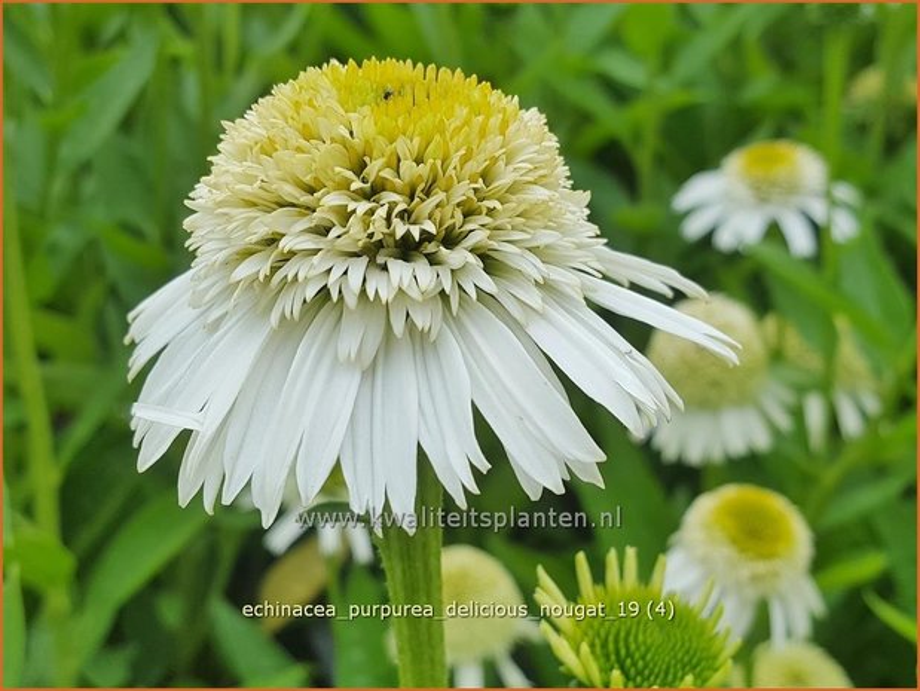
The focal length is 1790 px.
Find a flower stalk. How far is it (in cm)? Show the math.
Position in the image: (416, 587)
Opposite edges: (419, 459), (419, 685)
Apparent size = 685 - 459 = 226 px
Actual size ≈ 3.1 cm
Depth = focal length * actual size / apparent size = 1790 * 3.1 / 226 = 24.6 cm
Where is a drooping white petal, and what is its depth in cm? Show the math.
Position in the image: (519, 397)
Opposite edges: (461, 309), (561, 489)
Apparent size = sqrt((561 - 461)^2 + (489 - 309)^2) = 206 px
Actual size ≈ 2.6 cm
Depth = focal length * actual size / apparent size = 1790 * 2.6 / 206 = 22.6 cm
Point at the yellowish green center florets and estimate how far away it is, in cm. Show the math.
Position in the image: (385, 193)
Opposite edges: (189, 202), (584, 193)
Apparent size = sqrt((584 - 189)^2 + (202 - 193)^2) = 395 px
Actual size ≈ 5.3 cm
Depth = focal length * actual size / apparent size = 1790 * 5.3 / 395 = 24.0 cm
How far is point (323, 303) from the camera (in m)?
0.239
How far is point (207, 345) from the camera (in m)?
0.241
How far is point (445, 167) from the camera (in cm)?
23.9
